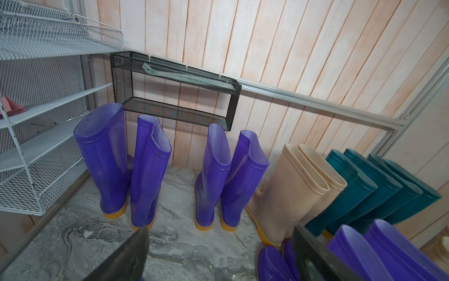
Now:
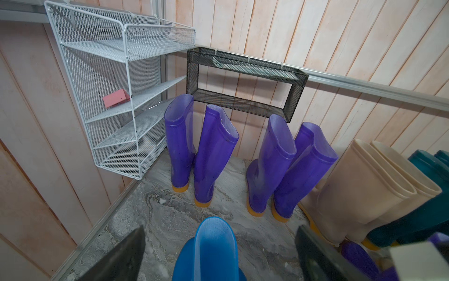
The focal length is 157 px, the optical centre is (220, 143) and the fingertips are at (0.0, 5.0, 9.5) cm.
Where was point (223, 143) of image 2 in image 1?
[155, 158]
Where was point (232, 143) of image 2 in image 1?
[164, 158]
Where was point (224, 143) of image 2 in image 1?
[155, 158]
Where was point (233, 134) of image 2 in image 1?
[164, 148]
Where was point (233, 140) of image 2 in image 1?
[164, 155]
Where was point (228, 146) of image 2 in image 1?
[160, 162]
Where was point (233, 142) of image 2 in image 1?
[165, 157]
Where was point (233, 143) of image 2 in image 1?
[165, 158]
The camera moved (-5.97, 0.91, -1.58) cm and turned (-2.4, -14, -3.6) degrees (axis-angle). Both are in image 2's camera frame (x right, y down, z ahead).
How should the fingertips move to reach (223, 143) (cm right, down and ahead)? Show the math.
In image 1: (155, 158)
Lens distortion: small
Corrected for the turn = (155, 158) rotated by (2.4, 14, 3.6) degrees = (196, 148)
Parallax in x = 196 - 223 = -27 px
Pixels from centre = 196 - 220 = -24 px
Depth = (focal length · move right - pixels from centre · move ahead) / parallax = (157 · (-5.97) - (-24) · (-1.58)) / (-27) = (-937.29 - 37.92) / (-27) = -975.21 / (-27) = 36.1 cm
Right of the camera = (x - centre x) · depth / focal length = (223 - 220) · 36.1 / 157 = 0.7 cm
Down from the camera = (y - centre y) · depth / focal length = (143 - 143) · 36.1 / 157 = 0.0 cm
Offset = (right, down, depth) - fingertips = (0.7, 0.0, 36.1) - (0.0, 5.0, 9.5) = (0.7, -5.0, 26.6) cm
Would the fingertips close on that exact spot? no
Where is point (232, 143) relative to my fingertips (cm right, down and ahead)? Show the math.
In image 1: (164, 158)
Lens distortion: small
Corrected for the turn = (164, 158) rotated by (2.4, 14, 3.6) degrees = (204, 149)
Parallax in x = 204 - 232 = -28 px
Pixels from centre = 204 - 220 = -16 px
Depth = (focal length · move right - pixels from centre · move ahead) / parallax = (157 · (-5.97) - (-16) · (-1.58)) / (-28) = (-937.29 - 25.28) / (-28) = -962.57 / (-28) = 34.4 cm
Right of the camera = (x - centre x) · depth / focal length = (232 - 220) · 34.4 / 157 = 2.6 cm
Down from the camera = (y - centre y) · depth / focal length = (143 - 143) · 34.4 / 157 = 0.0 cm
Offset = (right, down, depth) - fingertips = (2.6, 0.0, 34.4) - (0.0, 5.0, 9.5) = (2.6, -5.0, 24.9) cm
Would the fingertips close on that exact spot? no
